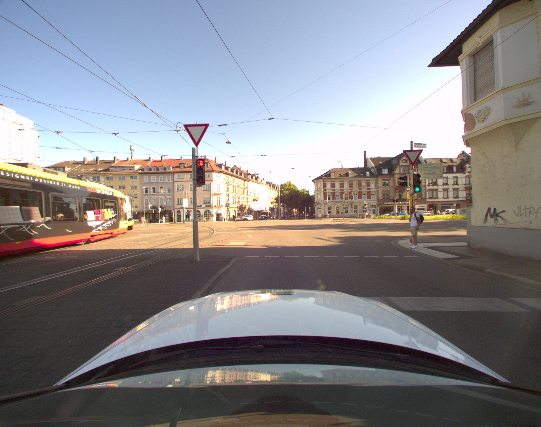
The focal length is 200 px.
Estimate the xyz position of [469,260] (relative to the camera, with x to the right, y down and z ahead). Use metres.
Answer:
(5.74, 1.41, 5.94)

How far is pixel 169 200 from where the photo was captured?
58.8 m

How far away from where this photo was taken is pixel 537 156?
221 inches

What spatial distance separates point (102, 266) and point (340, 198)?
57.1 metres

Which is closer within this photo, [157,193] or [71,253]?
[71,253]

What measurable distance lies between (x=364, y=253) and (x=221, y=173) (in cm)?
5669

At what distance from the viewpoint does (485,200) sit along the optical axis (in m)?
7.09

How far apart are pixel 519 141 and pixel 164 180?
215 feet

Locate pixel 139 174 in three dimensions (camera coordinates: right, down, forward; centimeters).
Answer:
(-3903, -1083, 5844)

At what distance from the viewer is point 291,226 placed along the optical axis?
21582 millimetres

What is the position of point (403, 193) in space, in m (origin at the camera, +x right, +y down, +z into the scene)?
(36.14, -5.15, 56.58)

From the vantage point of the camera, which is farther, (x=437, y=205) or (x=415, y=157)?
(x=437, y=205)

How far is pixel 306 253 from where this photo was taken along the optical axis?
762 centimetres

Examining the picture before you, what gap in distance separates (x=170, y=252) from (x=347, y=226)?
17.6 m

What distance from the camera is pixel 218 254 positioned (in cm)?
735

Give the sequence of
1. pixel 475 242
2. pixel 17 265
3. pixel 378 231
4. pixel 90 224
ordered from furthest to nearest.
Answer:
pixel 378 231 → pixel 90 224 → pixel 475 242 → pixel 17 265

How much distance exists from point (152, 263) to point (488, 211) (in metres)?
11.2

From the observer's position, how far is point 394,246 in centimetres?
889

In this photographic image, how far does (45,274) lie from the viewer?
16.6 feet

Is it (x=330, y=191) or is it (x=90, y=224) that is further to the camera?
(x=330, y=191)

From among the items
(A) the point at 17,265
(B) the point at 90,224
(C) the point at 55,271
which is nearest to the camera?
(C) the point at 55,271

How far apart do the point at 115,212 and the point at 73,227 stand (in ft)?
13.1

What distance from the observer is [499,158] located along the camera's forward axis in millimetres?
6579
